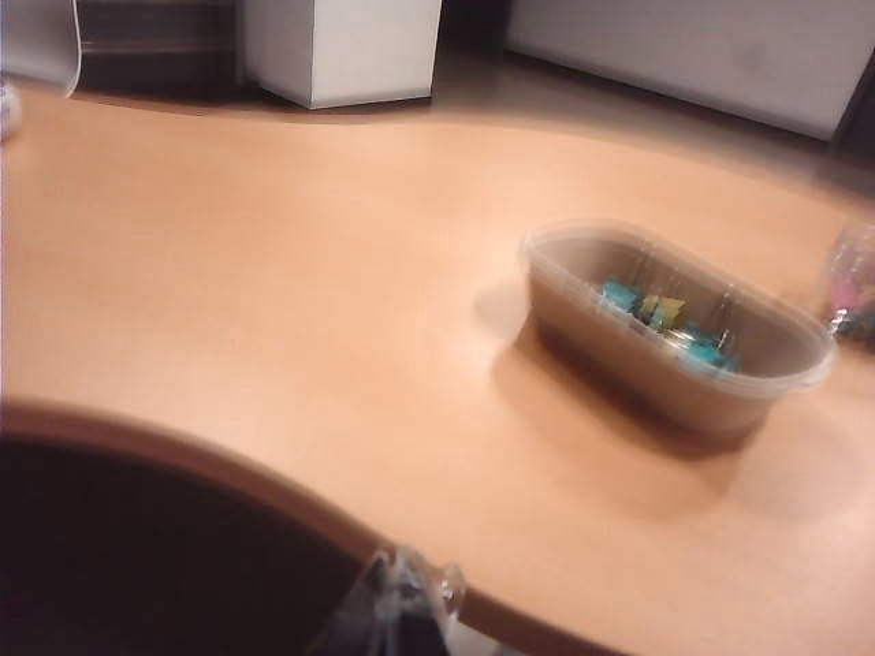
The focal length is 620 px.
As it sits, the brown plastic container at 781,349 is 0.05 m tall.
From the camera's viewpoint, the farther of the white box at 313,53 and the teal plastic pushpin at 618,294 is the white box.
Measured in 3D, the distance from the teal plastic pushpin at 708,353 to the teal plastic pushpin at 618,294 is 0.08 m.
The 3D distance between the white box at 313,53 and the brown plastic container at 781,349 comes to 3.13 m.
